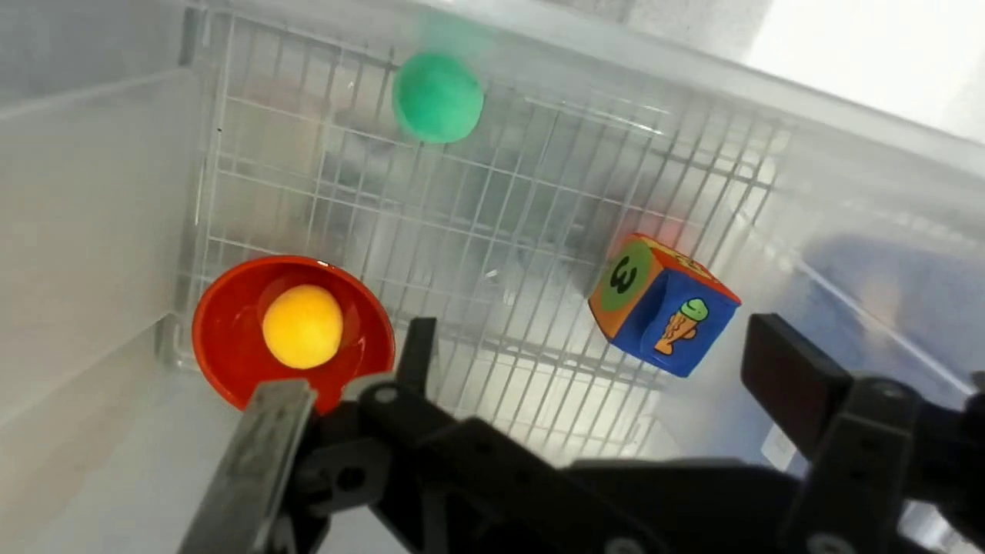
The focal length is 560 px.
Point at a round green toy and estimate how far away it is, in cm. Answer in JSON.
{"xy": [438, 97], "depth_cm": 37.8}
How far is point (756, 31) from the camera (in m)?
0.437
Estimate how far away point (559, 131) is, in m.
0.457
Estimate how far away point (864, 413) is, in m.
0.108
